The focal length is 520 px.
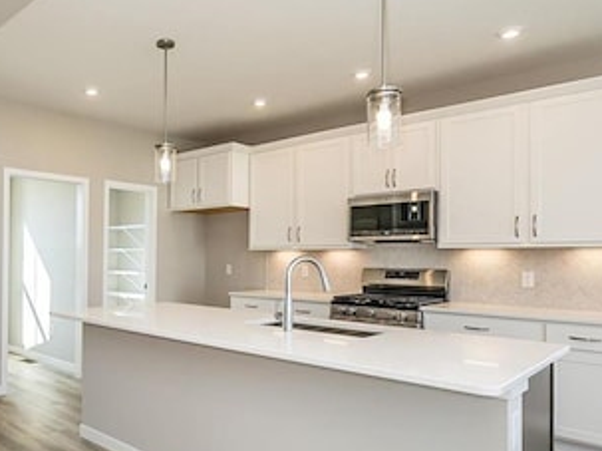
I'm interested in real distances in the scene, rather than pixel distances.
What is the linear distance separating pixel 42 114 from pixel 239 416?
12.0 feet

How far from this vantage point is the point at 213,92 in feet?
15.1

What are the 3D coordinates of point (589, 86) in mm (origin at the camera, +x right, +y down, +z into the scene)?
(1793, -890, 4020)

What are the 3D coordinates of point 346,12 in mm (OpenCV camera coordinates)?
(212, -1229, 3259)

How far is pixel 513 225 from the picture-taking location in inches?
166

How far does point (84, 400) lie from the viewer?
10.9ft

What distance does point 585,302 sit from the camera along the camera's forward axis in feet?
14.0

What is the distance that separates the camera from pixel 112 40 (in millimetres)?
3343

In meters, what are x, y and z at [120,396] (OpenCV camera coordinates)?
(-1.19, 1.12, 3.15)

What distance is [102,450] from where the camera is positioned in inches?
124

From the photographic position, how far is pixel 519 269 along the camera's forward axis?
450cm

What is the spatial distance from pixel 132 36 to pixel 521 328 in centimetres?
323

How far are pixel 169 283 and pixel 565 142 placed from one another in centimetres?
388

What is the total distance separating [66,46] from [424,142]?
288 cm

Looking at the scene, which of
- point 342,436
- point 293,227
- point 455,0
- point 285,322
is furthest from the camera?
point 293,227

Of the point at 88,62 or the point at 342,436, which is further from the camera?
the point at 88,62

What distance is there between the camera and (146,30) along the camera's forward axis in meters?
3.25

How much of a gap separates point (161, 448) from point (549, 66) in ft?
12.8

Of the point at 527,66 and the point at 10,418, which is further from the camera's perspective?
the point at 527,66

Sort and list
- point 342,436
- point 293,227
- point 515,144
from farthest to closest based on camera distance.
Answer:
point 293,227, point 515,144, point 342,436

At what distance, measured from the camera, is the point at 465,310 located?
13.3 feet

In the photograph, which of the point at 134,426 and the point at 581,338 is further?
the point at 581,338

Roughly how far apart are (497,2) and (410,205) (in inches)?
64.7
